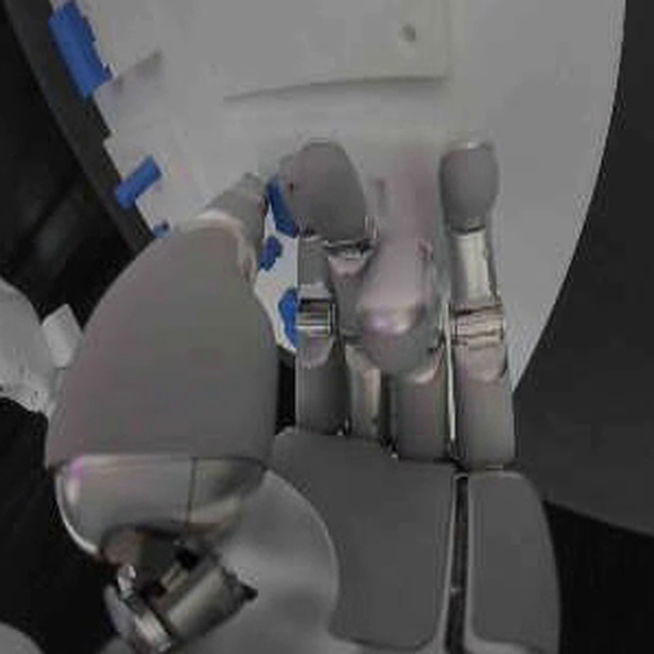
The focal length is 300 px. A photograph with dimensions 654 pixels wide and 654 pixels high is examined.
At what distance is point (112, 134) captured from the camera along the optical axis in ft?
0.757

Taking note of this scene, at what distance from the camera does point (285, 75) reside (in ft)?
0.309

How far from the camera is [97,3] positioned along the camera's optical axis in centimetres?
9.9

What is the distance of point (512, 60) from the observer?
6.2 cm

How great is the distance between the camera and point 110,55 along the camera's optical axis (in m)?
0.124

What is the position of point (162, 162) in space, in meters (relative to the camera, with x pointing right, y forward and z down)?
(-0.120, 0.181, -0.092)

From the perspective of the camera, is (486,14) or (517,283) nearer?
(486,14)

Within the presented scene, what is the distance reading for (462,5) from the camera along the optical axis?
5.8 centimetres

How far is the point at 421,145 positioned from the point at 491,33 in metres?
0.037

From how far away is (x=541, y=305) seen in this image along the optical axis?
11.2 centimetres

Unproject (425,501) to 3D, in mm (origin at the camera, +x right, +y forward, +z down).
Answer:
(28, 79, 40)

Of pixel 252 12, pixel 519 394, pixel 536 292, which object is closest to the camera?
pixel 252 12

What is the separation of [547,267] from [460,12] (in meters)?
0.082

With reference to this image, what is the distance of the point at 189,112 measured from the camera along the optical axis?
14.6 centimetres

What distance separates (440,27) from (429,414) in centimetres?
9.3

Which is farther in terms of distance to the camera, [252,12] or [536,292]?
[536,292]

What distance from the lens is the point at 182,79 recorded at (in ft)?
0.425

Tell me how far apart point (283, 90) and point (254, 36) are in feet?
0.076

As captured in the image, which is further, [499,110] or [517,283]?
[517,283]

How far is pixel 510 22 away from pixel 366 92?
0.174 ft

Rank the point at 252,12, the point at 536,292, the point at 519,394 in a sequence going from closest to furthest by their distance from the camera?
1. the point at 252,12
2. the point at 536,292
3. the point at 519,394

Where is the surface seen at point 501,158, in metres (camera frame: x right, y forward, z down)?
(0.060, 0.084, -0.042)

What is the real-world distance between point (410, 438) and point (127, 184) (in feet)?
0.707
